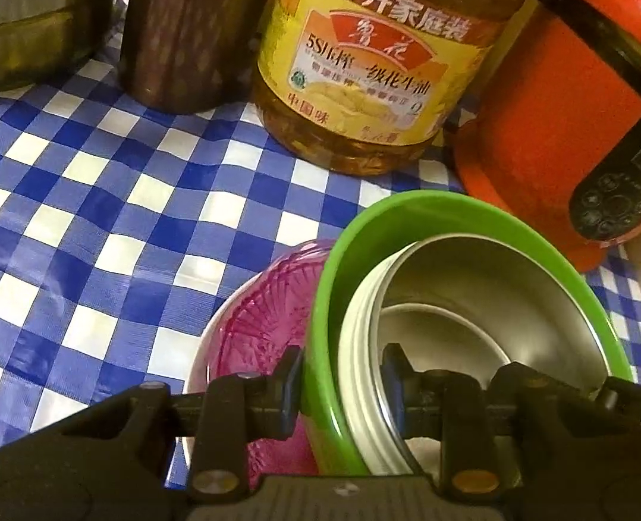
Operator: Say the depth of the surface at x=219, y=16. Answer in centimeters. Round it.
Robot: About 29 centimeters
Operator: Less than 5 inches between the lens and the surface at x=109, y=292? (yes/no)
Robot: No
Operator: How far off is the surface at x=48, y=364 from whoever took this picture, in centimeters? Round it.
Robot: About 21 centimeters
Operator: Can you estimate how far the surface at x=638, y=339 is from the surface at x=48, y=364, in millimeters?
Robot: About 505 millimeters
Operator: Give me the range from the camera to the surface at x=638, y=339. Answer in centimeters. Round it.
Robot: About 37 centimeters
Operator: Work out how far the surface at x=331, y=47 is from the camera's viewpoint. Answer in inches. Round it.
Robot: About 10 inches
